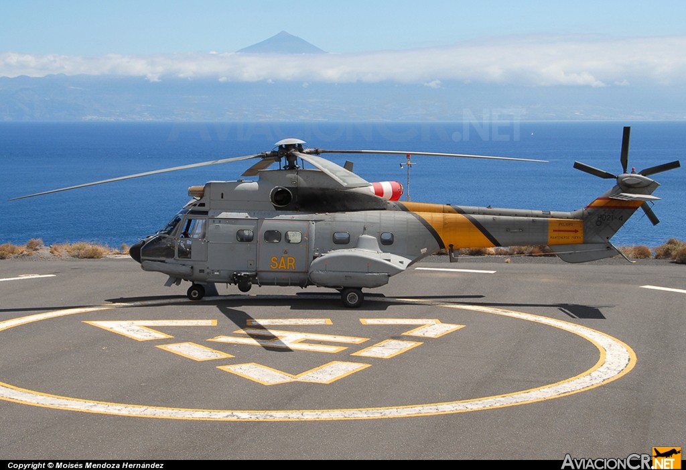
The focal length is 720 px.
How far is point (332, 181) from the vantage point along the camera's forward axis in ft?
72.4

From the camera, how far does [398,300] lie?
22.9 meters

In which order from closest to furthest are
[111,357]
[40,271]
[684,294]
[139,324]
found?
[111,357]
[139,324]
[684,294]
[40,271]

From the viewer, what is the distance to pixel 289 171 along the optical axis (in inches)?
862

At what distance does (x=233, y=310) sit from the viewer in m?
21.2

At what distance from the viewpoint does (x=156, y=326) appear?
19.3 meters

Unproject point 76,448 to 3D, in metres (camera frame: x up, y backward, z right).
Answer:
(-3.28, -11.05, -4.08)

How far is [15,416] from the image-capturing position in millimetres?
12500

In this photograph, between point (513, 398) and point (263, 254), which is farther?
point (263, 254)

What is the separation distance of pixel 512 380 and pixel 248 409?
18.0 feet

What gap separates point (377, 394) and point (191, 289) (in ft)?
34.5

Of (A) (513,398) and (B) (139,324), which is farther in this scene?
(B) (139,324)

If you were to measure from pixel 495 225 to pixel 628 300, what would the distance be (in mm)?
4961

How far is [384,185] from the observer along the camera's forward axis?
24.6 metres

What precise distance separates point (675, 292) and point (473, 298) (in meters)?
6.97

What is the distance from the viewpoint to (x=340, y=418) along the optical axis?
41.0 feet

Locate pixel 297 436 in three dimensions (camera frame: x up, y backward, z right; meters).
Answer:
(-3.24, -11.63, -0.74)

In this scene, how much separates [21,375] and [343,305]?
9696 millimetres

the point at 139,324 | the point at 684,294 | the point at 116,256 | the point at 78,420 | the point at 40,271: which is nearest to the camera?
the point at 78,420

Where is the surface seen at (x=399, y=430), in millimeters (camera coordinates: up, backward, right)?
(-3218, -11898, 934)

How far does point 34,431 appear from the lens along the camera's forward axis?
38.7 ft

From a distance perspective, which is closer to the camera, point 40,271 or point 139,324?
point 139,324

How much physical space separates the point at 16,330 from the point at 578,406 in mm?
14051
